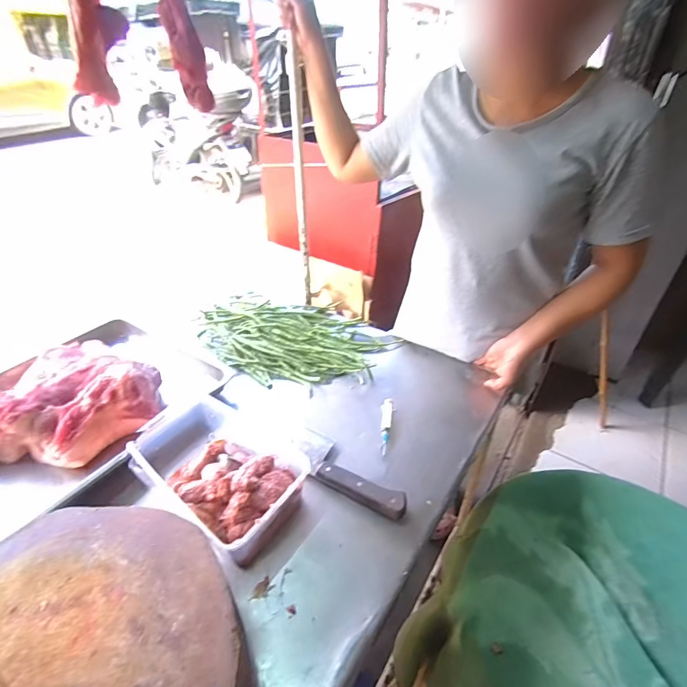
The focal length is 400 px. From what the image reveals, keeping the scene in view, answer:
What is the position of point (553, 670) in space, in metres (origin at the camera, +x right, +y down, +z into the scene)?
(0.279, 0.434, 0.530)

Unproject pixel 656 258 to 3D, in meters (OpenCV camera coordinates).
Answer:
(1.210, -0.328, 1.545)

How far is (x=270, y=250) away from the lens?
195.9 cm

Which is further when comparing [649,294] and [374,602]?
[649,294]

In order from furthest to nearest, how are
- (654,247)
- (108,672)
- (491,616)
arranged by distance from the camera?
(654,247), (491,616), (108,672)

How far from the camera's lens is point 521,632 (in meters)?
0.560

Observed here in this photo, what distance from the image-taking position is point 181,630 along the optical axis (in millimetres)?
375

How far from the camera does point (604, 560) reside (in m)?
0.676

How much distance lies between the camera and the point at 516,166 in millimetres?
609

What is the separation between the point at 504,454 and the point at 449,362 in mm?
861

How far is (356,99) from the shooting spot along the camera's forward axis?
2.038m

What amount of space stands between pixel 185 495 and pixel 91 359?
0.369 meters

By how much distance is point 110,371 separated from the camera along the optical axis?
67.2cm

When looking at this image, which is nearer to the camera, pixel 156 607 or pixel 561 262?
pixel 156 607

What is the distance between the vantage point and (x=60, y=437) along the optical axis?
0.615 meters

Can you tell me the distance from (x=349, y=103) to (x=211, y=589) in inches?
88.94

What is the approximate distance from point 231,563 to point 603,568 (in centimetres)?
60.8

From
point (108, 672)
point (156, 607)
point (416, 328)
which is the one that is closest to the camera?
point (108, 672)

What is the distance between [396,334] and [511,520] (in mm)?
442

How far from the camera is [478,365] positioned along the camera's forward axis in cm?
84.6

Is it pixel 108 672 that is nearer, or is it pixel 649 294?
pixel 108 672

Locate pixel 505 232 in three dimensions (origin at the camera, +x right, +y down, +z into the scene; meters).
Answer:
(0.266, -0.182, 0.656)
